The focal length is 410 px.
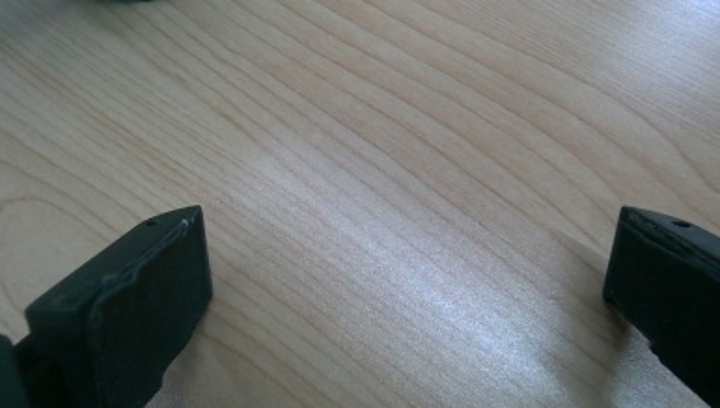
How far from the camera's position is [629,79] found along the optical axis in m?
0.123

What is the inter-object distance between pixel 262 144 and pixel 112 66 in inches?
2.39

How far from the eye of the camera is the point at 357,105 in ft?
0.399

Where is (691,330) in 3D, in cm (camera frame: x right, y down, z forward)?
(5.4, 2.1, 6.4)

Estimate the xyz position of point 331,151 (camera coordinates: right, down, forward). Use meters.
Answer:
(-0.008, -0.015, 0.115)

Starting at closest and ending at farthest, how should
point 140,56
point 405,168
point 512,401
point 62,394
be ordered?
point 62,394, point 512,401, point 405,168, point 140,56

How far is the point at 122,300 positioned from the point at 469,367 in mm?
70

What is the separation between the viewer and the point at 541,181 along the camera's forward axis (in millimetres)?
109

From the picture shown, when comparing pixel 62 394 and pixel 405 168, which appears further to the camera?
pixel 405 168

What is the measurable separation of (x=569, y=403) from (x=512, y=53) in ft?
0.334

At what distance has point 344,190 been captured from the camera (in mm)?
110

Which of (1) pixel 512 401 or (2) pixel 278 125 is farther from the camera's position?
(2) pixel 278 125

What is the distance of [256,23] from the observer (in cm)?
13.8

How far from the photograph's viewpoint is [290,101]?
123 millimetres

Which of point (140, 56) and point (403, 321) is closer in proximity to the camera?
point (403, 321)

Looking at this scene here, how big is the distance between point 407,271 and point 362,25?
8.6cm

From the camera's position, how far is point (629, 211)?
7.8 centimetres

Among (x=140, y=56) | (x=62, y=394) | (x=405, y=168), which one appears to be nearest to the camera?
(x=62, y=394)

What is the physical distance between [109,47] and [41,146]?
0.131 ft

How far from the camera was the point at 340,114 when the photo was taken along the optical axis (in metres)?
0.121

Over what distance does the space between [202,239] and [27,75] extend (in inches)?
4.00

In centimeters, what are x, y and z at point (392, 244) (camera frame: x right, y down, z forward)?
(0.8, 1.0, 10.3)

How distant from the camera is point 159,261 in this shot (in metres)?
0.068
